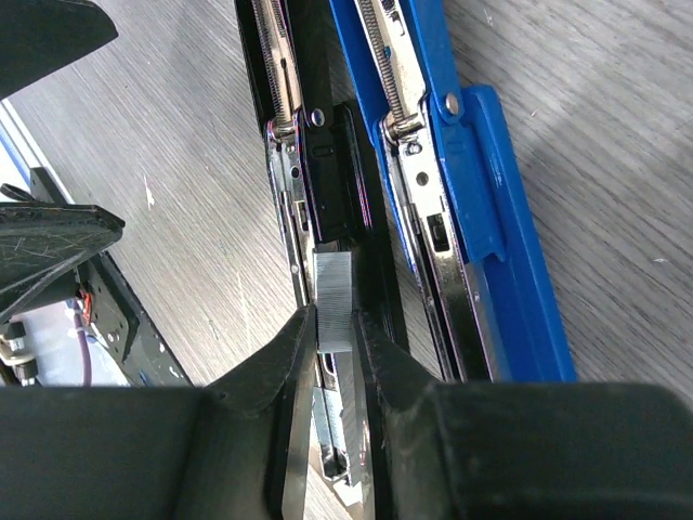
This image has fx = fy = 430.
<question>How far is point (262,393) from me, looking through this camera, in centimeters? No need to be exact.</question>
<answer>7 centimeters</answer>
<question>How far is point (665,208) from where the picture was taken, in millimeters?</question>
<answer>103 millimeters</answer>
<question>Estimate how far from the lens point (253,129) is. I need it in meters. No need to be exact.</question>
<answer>0.19 meters</answer>
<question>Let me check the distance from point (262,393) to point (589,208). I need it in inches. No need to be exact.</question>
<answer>4 inches</answer>
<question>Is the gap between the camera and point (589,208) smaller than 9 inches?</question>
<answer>Yep</answer>
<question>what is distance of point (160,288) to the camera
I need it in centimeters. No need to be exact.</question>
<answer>31 centimeters</answer>
